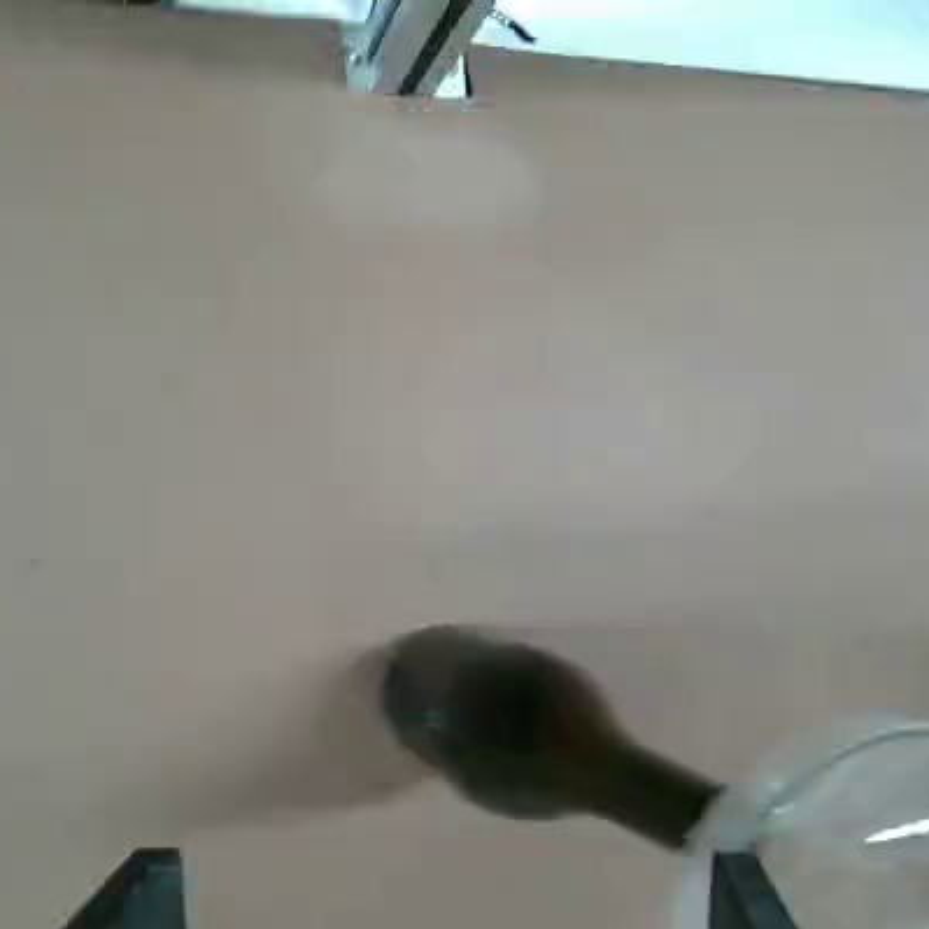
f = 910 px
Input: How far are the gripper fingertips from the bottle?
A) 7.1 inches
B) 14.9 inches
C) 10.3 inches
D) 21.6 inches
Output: C)
